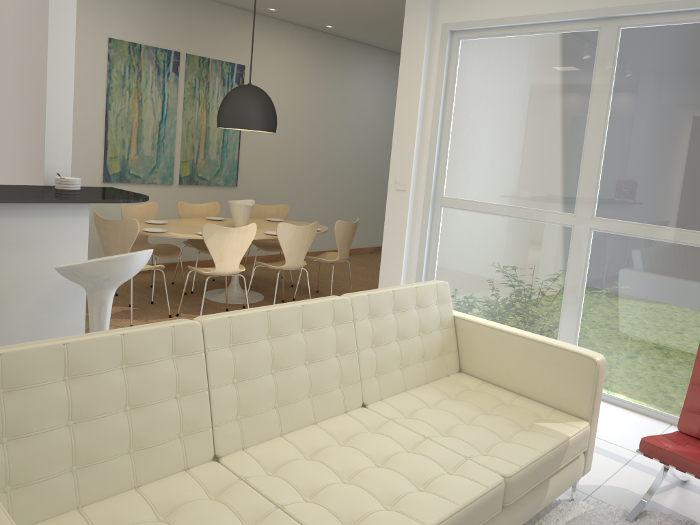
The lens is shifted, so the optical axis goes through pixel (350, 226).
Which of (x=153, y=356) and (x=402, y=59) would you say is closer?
(x=153, y=356)

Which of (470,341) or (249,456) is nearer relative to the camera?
(249,456)

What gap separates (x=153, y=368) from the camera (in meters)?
2.03

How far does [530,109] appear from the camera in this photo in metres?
4.61

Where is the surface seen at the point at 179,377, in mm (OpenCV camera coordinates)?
(-592, 521, 2099)

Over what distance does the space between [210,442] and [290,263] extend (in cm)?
352

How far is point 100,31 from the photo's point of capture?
20.3 feet

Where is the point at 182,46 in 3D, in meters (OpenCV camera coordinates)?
(-1.90, -2.05, 6.88)

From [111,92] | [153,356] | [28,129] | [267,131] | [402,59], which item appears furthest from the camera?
[111,92]

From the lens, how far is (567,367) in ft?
9.43

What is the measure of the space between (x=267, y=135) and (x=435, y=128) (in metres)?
3.35

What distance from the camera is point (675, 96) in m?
3.91

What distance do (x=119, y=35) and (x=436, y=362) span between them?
16.7 ft

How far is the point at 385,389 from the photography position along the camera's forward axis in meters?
2.84

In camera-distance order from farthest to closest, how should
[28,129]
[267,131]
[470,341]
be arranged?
[267,131] → [28,129] → [470,341]

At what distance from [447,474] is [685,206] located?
2652 mm

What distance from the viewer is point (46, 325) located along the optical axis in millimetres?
3180

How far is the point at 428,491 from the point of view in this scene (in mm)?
2108

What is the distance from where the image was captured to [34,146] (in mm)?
3750

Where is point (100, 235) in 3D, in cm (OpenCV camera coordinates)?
(-209, 7, 506)

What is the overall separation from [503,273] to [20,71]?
371 cm

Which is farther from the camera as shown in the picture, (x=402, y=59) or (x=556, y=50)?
(x=402, y=59)

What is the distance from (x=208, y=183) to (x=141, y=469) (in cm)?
566
